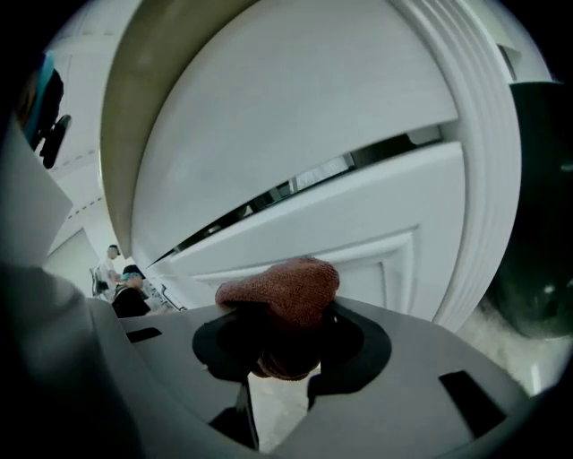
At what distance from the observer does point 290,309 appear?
0.255 feet

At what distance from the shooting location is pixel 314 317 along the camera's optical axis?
0.08 metres

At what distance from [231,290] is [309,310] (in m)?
0.05

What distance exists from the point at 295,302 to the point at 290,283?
0.49 inches

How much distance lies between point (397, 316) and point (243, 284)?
0.10m

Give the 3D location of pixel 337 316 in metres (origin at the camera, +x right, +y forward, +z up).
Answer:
(0.028, 0.071, -0.053)

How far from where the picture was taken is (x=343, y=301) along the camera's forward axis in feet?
0.27

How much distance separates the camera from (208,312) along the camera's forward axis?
0.07 metres

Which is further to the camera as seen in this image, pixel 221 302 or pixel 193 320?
pixel 221 302

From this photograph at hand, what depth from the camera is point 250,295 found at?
0.08 metres

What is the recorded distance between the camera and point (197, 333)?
0.05 m

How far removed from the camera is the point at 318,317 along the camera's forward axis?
3.14 inches

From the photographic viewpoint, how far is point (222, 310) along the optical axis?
0.07 meters

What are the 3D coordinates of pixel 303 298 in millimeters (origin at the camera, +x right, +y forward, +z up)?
(8, 80, -44)

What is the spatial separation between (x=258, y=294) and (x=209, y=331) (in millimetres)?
35

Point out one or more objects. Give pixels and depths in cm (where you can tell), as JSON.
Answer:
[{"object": "dark green bin", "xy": [537, 269]}, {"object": "bunched reddish-brown cloth", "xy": [285, 291], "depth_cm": 7.9}]
